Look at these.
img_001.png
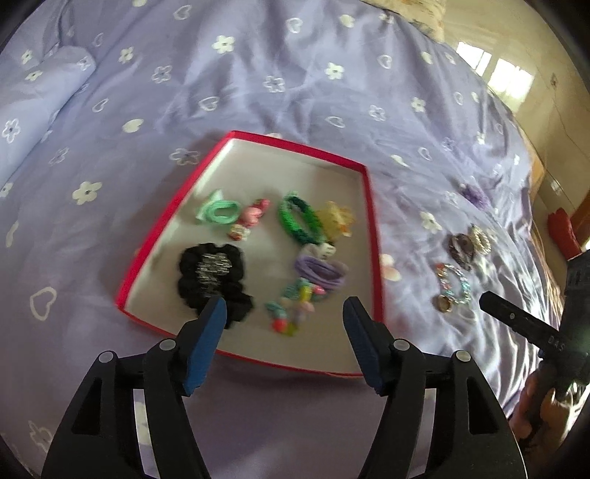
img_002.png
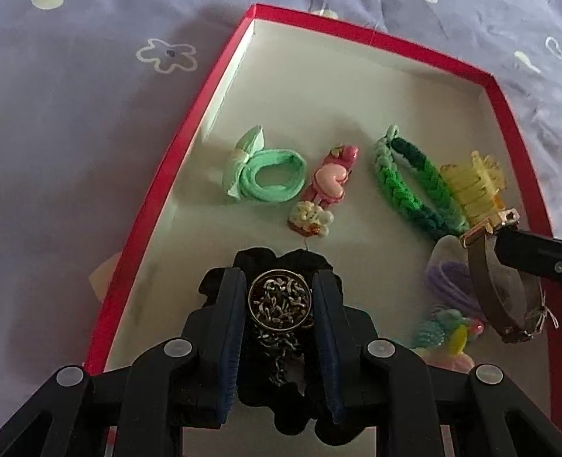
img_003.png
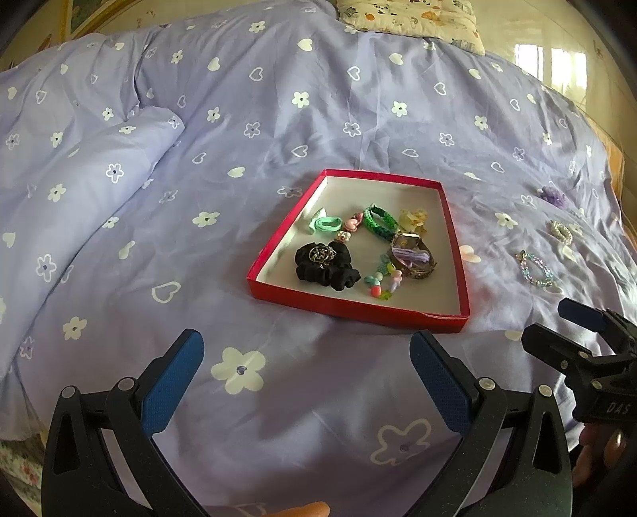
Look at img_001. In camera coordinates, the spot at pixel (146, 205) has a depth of 21.5 cm.
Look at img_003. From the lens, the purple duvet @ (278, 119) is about 50.4 cm away.
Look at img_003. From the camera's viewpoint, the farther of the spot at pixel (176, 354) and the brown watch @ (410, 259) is the brown watch @ (410, 259).
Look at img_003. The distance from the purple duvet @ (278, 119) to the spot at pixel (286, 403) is 56.2 cm.
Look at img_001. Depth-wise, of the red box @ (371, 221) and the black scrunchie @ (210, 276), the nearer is the black scrunchie.
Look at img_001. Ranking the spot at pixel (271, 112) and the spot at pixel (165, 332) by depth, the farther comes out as the spot at pixel (271, 112).
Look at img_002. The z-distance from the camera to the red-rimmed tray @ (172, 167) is 15.7 cm.
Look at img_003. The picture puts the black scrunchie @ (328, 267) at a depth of 23.4 cm.
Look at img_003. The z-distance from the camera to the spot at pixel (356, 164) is 46.6 cm.
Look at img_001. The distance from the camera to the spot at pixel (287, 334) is 17.6 cm.
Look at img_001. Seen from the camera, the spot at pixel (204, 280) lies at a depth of 17.4 cm.
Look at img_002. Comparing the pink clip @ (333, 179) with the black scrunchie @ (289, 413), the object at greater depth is the pink clip.
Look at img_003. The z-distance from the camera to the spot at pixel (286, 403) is 15.0 cm.
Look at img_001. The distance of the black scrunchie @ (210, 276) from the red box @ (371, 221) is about 18.4 cm.
